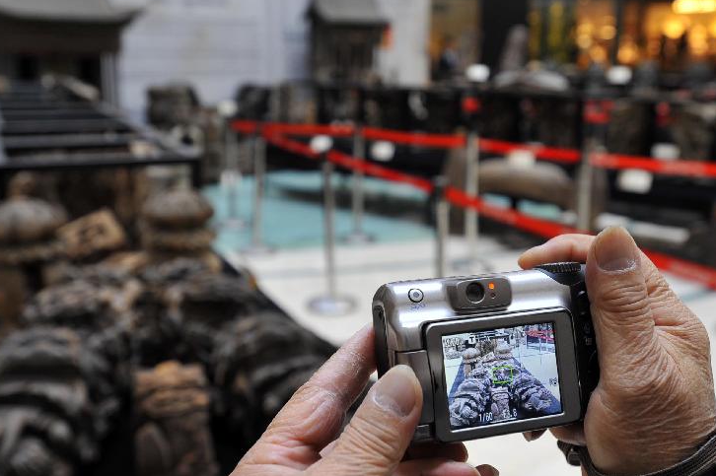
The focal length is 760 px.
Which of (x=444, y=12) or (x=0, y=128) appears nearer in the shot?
(x=0, y=128)

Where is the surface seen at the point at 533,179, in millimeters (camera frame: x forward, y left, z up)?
(6753, -1547, 514)

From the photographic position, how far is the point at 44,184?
509cm

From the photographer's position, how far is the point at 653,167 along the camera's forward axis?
5.01 m

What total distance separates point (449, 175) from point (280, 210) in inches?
96.3

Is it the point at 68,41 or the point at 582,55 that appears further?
the point at 582,55

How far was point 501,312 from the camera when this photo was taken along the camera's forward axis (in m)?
0.78

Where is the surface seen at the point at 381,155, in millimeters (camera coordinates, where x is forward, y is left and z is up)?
(8784, -267, 953)

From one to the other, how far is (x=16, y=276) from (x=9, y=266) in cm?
6

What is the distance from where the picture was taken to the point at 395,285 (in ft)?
2.53

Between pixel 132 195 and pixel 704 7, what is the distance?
19.9 meters

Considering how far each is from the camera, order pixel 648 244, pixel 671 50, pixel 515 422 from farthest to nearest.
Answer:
pixel 671 50 > pixel 648 244 > pixel 515 422

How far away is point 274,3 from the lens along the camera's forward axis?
43.7 feet

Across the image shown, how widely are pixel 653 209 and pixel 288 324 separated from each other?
4.57 metres

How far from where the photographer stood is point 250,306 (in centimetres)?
304

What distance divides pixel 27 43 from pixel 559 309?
1071 centimetres

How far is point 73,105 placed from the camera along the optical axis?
655cm

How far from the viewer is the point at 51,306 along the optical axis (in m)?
3.04

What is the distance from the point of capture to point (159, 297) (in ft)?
10.6

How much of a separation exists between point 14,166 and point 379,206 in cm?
561

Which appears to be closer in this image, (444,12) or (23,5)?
(23,5)

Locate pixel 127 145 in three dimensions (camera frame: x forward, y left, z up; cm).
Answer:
(429, 130, 52)

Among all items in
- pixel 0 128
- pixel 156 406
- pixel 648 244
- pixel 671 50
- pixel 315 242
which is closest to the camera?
pixel 156 406
